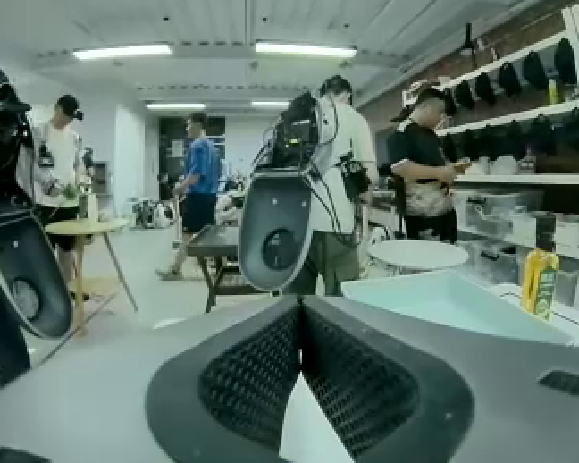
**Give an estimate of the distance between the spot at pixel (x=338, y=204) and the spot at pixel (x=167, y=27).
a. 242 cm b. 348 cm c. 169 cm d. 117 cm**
b

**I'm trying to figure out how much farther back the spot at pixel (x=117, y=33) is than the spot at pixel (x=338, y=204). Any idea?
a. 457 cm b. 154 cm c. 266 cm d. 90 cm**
b

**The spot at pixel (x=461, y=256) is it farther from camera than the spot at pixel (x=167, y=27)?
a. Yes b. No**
b

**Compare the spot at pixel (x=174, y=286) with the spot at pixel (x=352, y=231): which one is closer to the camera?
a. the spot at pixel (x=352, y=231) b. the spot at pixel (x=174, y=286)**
a

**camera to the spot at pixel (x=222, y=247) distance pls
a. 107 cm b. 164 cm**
b

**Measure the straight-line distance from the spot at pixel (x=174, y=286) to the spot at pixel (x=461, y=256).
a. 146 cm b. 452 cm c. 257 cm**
c

